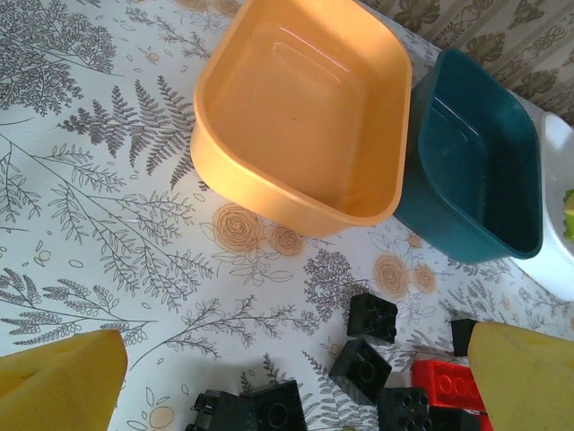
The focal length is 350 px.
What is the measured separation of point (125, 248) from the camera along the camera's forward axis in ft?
0.724

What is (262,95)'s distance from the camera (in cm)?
32.1

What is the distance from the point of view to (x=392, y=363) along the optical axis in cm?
28.0

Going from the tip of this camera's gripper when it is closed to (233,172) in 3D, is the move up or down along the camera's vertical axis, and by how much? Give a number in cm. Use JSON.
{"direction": "up", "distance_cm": 6.1}

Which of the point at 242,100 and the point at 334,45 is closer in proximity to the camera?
the point at 242,100

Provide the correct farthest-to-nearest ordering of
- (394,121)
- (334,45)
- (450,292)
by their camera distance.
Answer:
(334,45), (450,292), (394,121)

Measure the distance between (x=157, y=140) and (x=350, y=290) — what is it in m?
0.191

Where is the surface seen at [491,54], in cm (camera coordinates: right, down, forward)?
(33.1, -26.5, 56.7)

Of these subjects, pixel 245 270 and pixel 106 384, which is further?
pixel 245 270

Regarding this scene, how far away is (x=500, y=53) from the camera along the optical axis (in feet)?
1.853

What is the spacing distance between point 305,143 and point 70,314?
0.224 metres

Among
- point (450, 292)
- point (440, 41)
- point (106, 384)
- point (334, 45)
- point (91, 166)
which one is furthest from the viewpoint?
point (440, 41)

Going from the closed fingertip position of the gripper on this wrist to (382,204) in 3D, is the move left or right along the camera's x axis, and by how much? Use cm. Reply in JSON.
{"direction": "right", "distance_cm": 6.7}

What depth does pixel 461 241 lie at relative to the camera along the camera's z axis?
31.8cm

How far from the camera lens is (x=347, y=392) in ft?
0.804

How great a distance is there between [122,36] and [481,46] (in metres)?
0.537

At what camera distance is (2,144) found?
21.1 centimetres

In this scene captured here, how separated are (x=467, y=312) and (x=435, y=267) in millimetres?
54

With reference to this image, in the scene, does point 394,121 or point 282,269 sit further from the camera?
point 394,121

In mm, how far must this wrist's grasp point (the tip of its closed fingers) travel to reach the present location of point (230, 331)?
149

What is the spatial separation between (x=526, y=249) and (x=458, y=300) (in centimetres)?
7.8

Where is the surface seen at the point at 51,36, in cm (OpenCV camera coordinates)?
(-17.4, -13.1, 25.2)

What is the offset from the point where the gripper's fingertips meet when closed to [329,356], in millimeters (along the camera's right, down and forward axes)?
(27, 69, 163)

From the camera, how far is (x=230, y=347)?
0.227m

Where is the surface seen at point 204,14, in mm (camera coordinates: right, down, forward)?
(-82, -193, 332)

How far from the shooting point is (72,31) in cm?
26.1

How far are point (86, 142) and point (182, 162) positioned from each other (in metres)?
0.064
